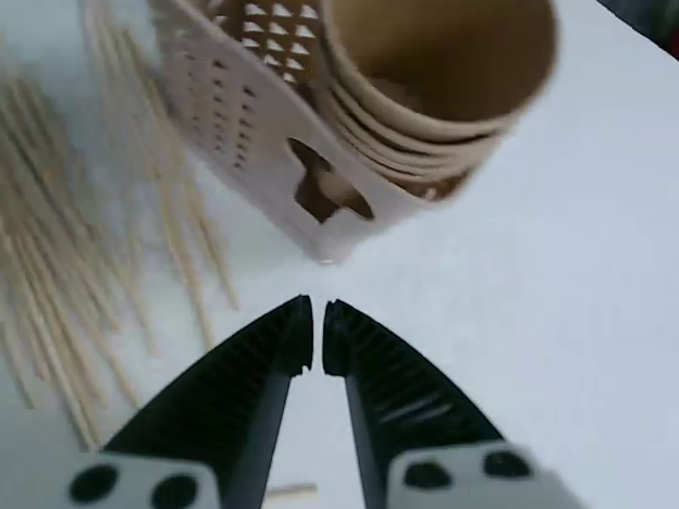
| pixel <643, 379> or pixel <207, 256> in front | pixel <207, 256> |
| dist pixel <517, 482> to pixel <3, 359> | 289 millimetres |
| pixel <384, 374> depth | 106 millimetres |
| pixel <50, 39> depth value | 313 millimetres |
| pixel <643, 379> ↔ pixel <50, 39> distance | 468 millimetres |
| depth of pixel <3, 359> | 271 millimetres |
